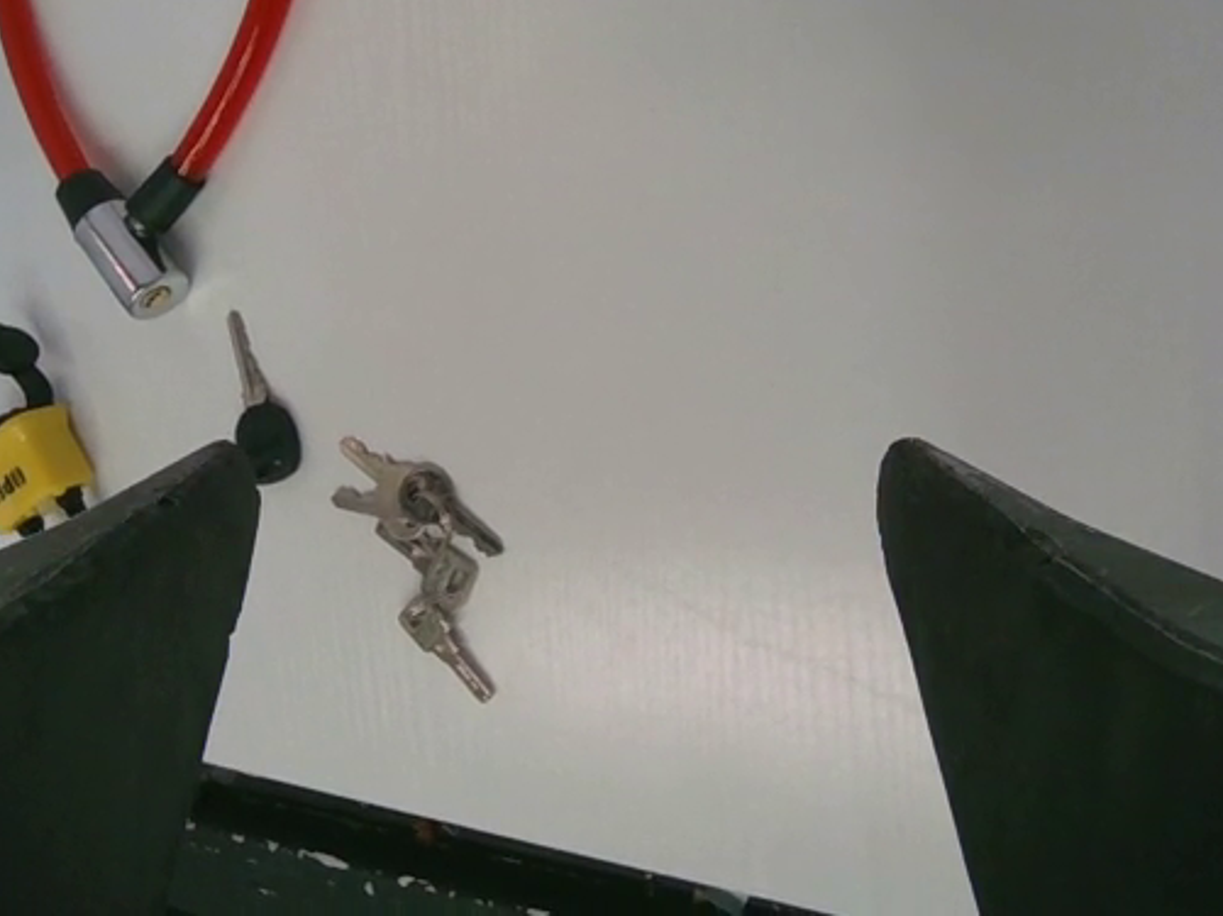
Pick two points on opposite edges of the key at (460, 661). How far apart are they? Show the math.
Actual span ~ 4.1 cm
Opposite edges: (410, 602), (491, 697)
Apparent span = sqrt((491 - 410)**2 + (697 - 602)**2) = 125 px
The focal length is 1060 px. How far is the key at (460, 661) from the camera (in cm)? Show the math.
Distance = focal length * actual span / apparent span = 1060 * 4.1 / 125 = 34.8 cm
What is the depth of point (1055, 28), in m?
0.245
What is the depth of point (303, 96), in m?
0.355
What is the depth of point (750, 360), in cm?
28.8
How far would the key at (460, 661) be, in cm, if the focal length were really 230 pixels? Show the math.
Distance = focal length * actual span / apparent span = 230 * 4.1 / 125 = 7.5 cm
